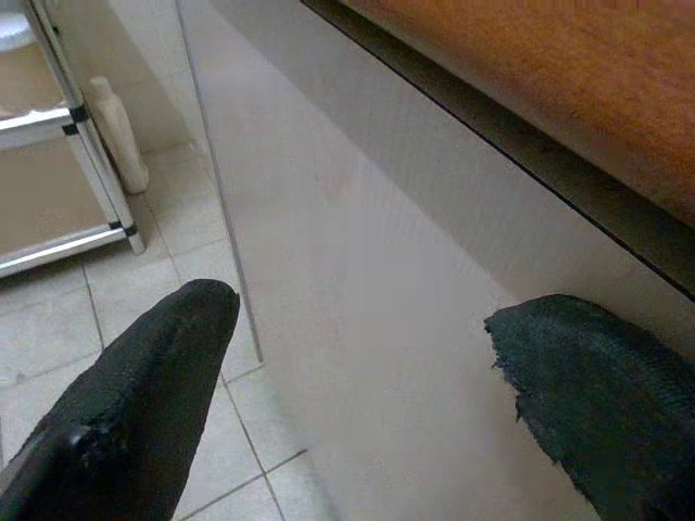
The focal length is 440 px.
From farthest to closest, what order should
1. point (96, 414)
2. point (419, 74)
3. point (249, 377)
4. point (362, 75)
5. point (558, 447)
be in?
point (249, 377) → point (362, 75) → point (419, 74) → point (558, 447) → point (96, 414)

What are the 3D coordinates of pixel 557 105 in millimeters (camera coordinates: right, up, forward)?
(38, 28, 80)

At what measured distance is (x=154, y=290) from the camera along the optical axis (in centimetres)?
101.2

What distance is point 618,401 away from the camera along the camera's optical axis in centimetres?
6.8

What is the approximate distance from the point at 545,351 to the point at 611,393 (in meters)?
0.015

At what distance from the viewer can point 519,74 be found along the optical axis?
8.3cm

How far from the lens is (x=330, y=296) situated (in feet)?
0.939

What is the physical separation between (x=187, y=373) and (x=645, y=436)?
2.84 inches

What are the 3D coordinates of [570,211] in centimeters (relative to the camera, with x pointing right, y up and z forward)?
(4.7, 1.0, 9.3)

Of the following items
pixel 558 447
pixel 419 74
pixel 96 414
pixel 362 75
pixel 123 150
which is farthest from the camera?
pixel 123 150

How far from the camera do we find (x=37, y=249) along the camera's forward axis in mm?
963

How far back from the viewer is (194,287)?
96 mm

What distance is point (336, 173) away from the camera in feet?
0.670

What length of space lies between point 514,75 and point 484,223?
0.142 ft

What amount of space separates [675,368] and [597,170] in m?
0.039

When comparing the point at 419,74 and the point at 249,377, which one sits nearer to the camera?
the point at 419,74

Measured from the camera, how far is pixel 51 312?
0.972 meters

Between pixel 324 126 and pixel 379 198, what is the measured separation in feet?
0.158

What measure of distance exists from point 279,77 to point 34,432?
202mm

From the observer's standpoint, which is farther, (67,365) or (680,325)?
(67,365)

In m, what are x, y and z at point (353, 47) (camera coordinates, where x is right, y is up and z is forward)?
(0.002, 0.073, 0.152)

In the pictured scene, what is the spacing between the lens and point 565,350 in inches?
3.09

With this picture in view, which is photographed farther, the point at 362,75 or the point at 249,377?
the point at 249,377
